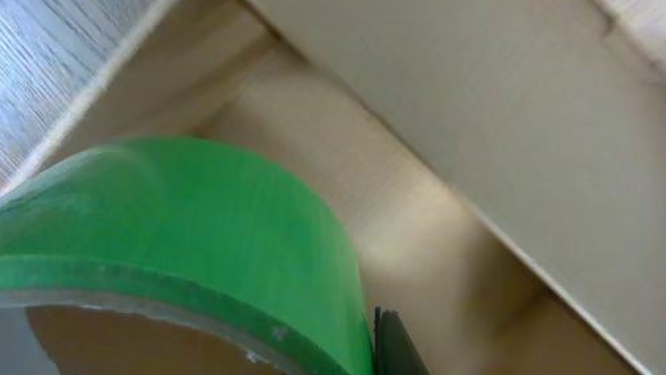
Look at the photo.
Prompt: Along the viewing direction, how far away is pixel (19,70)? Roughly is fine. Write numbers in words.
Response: twenty-two centimetres

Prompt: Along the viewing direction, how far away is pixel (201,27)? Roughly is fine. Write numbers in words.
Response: fourteen centimetres

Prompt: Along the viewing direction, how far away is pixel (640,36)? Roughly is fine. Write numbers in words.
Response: seventeen centimetres

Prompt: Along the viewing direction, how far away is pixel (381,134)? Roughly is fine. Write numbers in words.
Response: twenty-one centimetres

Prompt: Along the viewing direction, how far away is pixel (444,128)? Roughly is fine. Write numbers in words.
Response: twelve centimetres

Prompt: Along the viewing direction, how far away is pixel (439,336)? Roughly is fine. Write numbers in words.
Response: twenty-three centimetres

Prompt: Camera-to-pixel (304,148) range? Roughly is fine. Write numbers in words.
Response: twenty-two centimetres

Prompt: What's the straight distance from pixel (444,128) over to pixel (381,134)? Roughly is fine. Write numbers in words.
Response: nine centimetres

